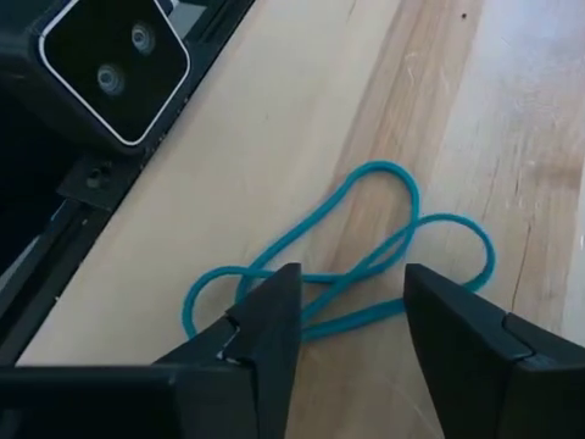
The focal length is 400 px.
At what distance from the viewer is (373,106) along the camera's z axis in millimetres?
141

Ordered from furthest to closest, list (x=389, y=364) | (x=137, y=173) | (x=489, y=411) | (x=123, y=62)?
(x=137, y=173) > (x=123, y=62) > (x=389, y=364) > (x=489, y=411)

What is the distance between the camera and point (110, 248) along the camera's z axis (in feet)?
0.44

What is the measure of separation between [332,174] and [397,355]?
60 millimetres

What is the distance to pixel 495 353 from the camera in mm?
62

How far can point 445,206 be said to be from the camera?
118 millimetres

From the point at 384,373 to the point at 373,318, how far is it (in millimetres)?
14

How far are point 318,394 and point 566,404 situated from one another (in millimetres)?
66

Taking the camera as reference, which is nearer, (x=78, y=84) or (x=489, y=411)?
(x=489, y=411)

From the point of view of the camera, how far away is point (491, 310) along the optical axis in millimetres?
76

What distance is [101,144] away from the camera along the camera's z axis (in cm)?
13.3

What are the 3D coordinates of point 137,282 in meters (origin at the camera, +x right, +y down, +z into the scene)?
(-0.048, 0.019, 0.127)

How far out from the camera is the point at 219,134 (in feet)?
0.48

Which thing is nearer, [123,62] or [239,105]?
[123,62]

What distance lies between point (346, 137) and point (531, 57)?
0.07 m

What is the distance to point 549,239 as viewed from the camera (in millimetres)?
108

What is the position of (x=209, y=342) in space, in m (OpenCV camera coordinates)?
(-0.013, 0.019, 0.064)
